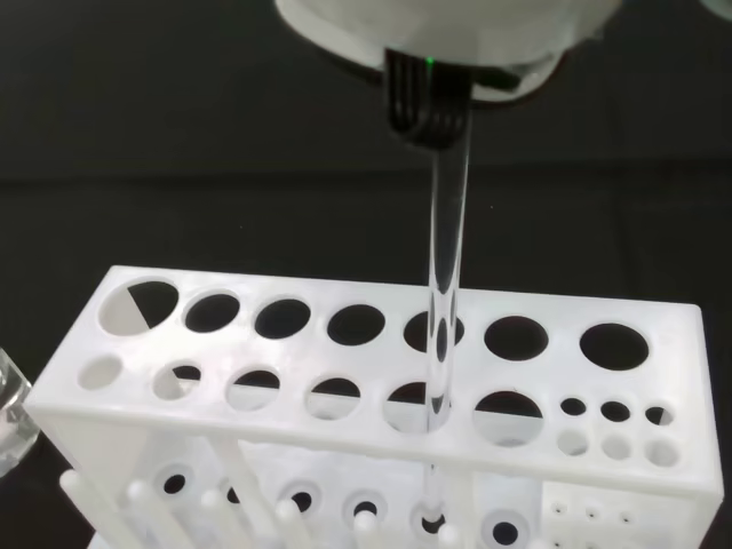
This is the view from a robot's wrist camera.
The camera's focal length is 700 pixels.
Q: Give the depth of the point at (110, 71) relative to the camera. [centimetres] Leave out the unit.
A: 61.2
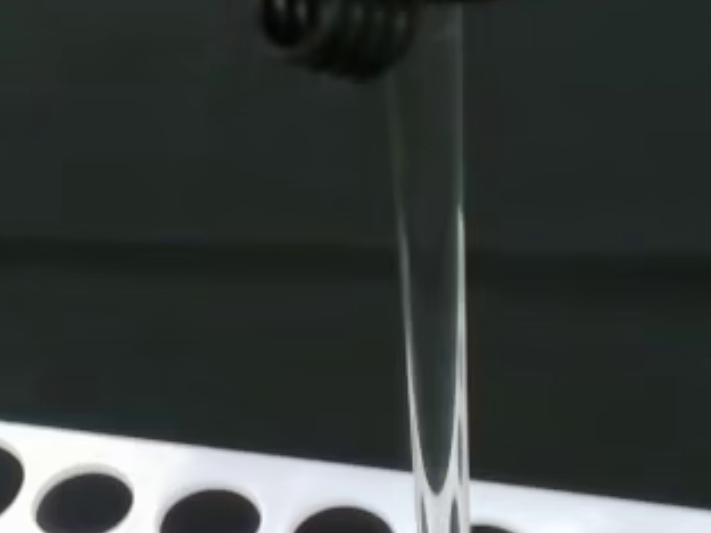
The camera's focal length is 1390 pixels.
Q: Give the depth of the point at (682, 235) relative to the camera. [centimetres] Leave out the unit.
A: 50.5
